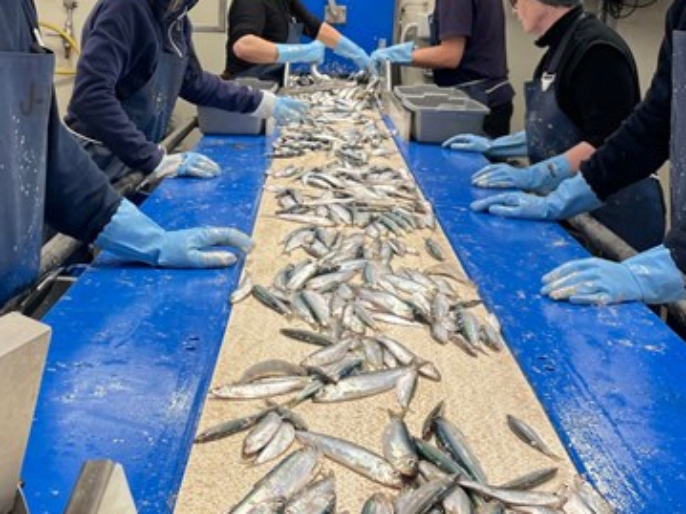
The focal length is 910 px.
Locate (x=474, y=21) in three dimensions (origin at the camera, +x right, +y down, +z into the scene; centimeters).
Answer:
(87, -155, 599)

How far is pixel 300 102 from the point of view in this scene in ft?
17.7

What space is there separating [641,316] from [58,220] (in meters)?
1.53

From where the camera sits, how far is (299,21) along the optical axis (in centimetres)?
718

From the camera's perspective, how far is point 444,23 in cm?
603

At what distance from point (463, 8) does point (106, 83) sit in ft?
9.97

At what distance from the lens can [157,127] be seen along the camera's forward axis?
4.57m

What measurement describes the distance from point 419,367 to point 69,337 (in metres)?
0.75

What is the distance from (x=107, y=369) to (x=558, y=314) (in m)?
1.09

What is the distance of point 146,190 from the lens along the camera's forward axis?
12.9 feet

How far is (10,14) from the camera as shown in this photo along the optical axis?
6.07 feet

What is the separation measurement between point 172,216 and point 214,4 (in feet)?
19.0

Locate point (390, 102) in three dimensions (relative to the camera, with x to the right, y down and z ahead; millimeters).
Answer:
(306, -1002, 5879)

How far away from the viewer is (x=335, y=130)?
5.03 metres

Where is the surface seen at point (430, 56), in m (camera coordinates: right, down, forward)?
(0.59, -1.35, 6.08)

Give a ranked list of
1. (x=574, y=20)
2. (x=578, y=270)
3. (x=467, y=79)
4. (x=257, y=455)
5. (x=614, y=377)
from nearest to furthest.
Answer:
(x=257, y=455), (x=614, y=377), (x=578, y=270), (x=574, y=20), (x=467, y=79)

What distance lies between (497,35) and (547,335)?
14.3ft

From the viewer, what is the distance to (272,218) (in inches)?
124

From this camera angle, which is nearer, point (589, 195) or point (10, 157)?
point (10, 157)

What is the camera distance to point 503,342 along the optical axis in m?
2.09

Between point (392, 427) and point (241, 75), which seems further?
point (241, 75)

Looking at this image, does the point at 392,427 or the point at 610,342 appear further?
the point at 610,342

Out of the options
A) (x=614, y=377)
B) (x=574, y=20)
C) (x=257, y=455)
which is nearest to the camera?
(x=257, y=455)
